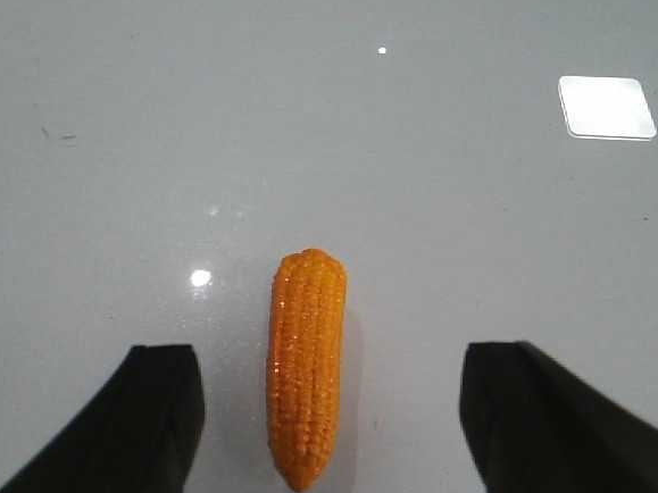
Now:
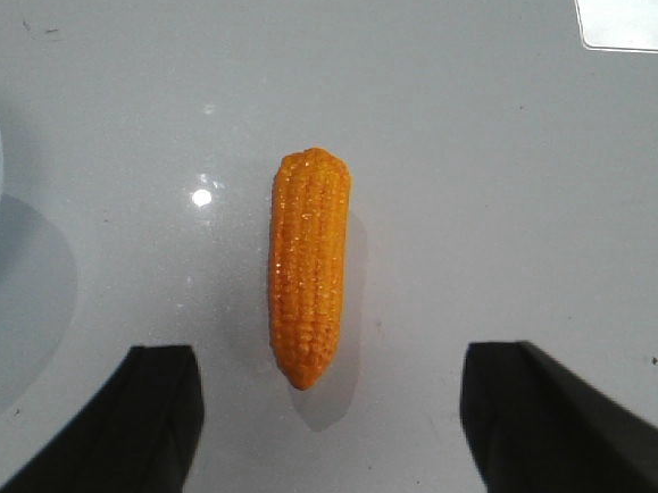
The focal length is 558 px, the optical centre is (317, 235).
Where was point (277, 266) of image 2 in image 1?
[276, 364]
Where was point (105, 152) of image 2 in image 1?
[113, 251]
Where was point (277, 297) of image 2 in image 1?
[276, 395]
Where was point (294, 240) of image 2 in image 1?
[293, 338]
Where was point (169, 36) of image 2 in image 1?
[178, 143]
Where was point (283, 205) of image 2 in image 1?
[282, 304]
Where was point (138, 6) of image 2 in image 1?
[150, 115]
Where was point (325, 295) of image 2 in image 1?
[323, 394]
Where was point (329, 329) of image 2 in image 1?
[326, 429]
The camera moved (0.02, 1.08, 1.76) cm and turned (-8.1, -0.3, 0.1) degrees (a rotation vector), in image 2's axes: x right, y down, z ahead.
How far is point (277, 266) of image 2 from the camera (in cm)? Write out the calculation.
In image 1: (276, 364)
Lens distortion: small
Corrected for the turn = (276, 364) rotated by (8.1, 0.3, -0.1) degrees = (280, 283)
Parallax in y = 283 - 266 = 17 px
Pixels from centre = 283 - 235 = 48 px
Depth = (focal length * move down - pixels from centre * move ahead) / parallax = (558 * 1.08 - 48 * 1.76) / 17 = (602.64 - 84.48) / 17 = 518.16 / 17 = 30.5 cm
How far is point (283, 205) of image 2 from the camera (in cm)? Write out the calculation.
In image 1: (282, 304)
Lens distortion: small
Corrected for the turn = (282, 304) rotated by (8.1, 0.3, -0.1) degrees = (285, 225)
Parallax in y = 225 - 205 = 20 px
Pixels from centre = 225 - 235 = -10 px
Depth = (focal length * move down - pixels from centre * move ahead) / parallax = (558 * 1.08 - (-10) * 1.76) / 20 = (602.64 - (-17.6)) / 20 = 620.24 / 20 = 31.0 cm
